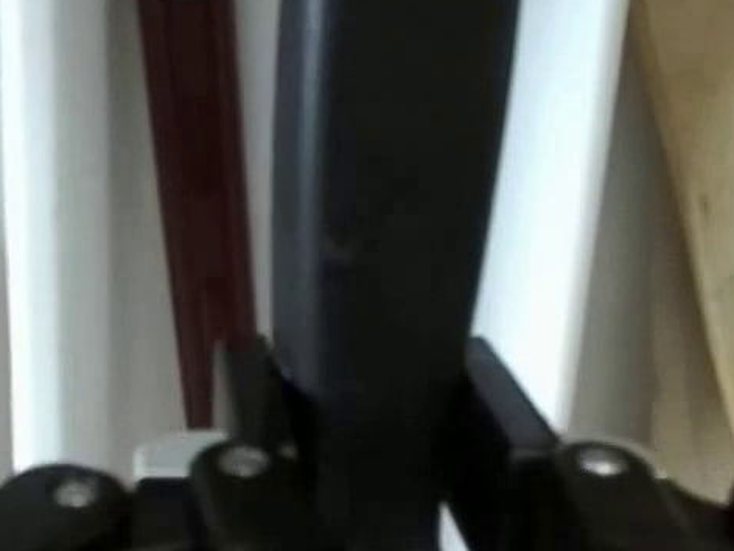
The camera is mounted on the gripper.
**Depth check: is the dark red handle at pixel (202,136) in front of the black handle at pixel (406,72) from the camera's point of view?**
nope

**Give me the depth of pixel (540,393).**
around 22.4 cm

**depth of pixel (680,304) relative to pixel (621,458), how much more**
around 10.1 cm

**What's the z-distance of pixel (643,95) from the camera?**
around 22.9 cm

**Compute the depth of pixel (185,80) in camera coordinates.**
around 22.7 cm

